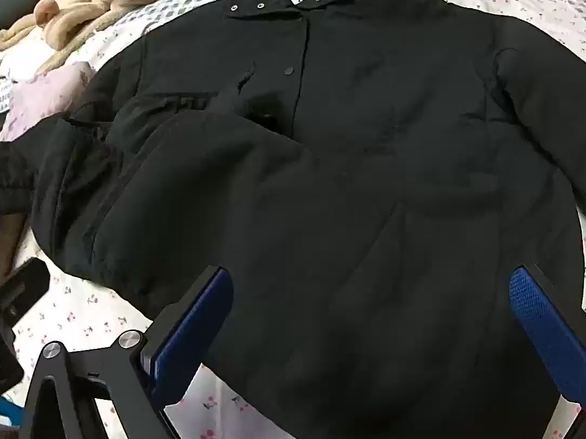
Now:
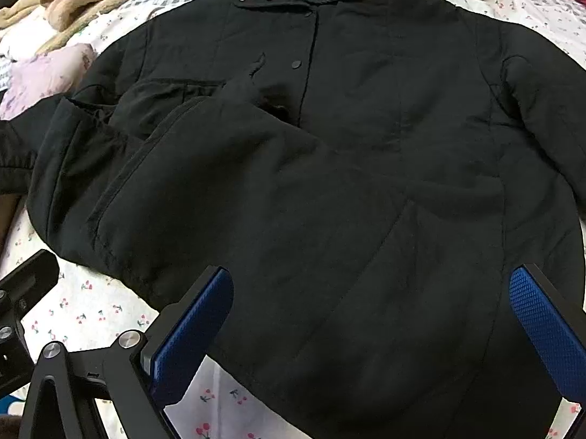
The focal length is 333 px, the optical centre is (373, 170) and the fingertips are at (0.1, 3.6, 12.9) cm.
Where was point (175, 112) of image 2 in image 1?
[162, 127]
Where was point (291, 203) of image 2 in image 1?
[275, 213]
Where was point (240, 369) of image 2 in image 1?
[233, 377]
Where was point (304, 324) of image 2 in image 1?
[291, 334]
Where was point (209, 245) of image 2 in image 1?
[199, 256]
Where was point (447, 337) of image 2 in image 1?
[438, 341]
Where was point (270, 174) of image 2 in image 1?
[254, 184]
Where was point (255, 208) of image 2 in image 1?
[239, 218]
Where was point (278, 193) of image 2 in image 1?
[262, 203]
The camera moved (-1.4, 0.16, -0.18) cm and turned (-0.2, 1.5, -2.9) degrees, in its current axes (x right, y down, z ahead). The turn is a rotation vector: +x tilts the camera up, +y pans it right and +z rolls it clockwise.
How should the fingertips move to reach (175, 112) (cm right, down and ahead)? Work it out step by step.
In image 1: (162, 127)
Lens distortion: too large to triangulate
Depth: about 15.8 cm
Right of the camera: about -10.9 cm
Down from the camera: about -3.2 cm
Offset = (right, down, depth) - fingertips = (-10.9, -3.2, 15.8) - (0.1, 3.6, 12.9) = (-11.0, -6.8, 2.9) cm
Between the fingers? no
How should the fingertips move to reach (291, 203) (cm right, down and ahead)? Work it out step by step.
In image 1: (275, 213)
Lens distortion: small
Corrected for the turn = (275, 213) rotated by (0.2, -1.5, 2.9) degrees = (263, 207)
Disparity in x = 263 - 291 = -28 px
Pixels from centre = 263 - 373 = -110 px
Depth = (focal length * move right - pixels from centre * move ahead) / disparity = (333 * (-1.4) - (-110) * (-0.18)) / (-28) = (-466.2 - 19.8) / (-28) = -486 / (-28) = 17.4 cm
Right of the camera = (x - centre x) * depth / focal length = (291 - 373) * 17.4 / 333 = -4.3 cm
Down from the camera = (y - centre y) * depth / focal length = (203 - 170) * 17.4 / 333 = 1.7 cm
Offset = (right, down, depth) - fingertips = (-4.3, 1.7, 17.4) - (0.1, 3.6, 12.9) = (-4.4, -1.9, 4.5) cm
Between the fingers? no
